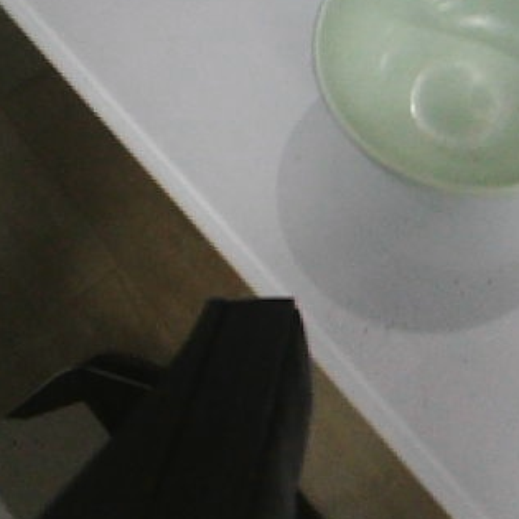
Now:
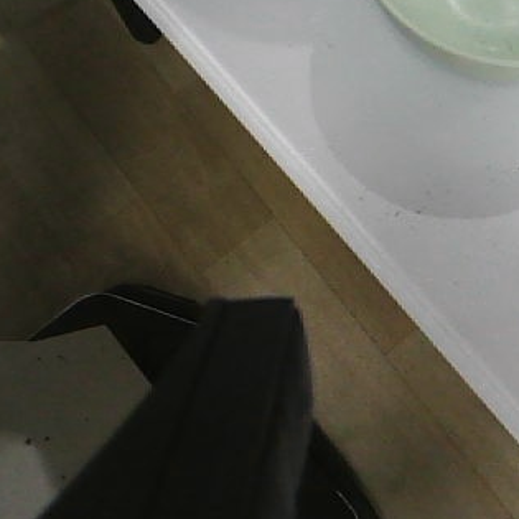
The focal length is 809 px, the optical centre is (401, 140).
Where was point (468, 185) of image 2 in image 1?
[437, 300]
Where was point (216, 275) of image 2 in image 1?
hidden
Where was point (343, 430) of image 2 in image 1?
[328, 502]
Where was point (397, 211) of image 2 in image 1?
[367, 329]
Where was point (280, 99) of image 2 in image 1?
[250, 216]
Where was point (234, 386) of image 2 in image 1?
on the gripper
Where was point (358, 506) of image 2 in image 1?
out of view
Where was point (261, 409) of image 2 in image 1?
on the gripper
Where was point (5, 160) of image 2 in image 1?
out of view
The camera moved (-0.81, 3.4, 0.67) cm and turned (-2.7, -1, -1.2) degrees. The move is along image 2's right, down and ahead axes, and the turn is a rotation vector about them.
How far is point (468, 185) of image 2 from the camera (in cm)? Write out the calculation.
In image 1: (437, 300)
Lens distortion: small
Corrected for the turn = (437, 300) rotated by (2.7, 1, 1.2) degrees = (448, 262)
Parallax in y = 262 - 185 = 77 px
Pixels from centre = 262 - 140 = 122 px
Depth = (focal length * move down - pixels from centre * move ahead) / parallax = (809 * 3.4 - 122 * 0.67) / 77 = (2750.6 - 81.74) / 77 = 2668.86 / 77 = 34.7 cm
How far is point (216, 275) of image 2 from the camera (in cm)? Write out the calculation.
In image 1: hidden, so can't triangulate
Depth ~ 117.1 cm
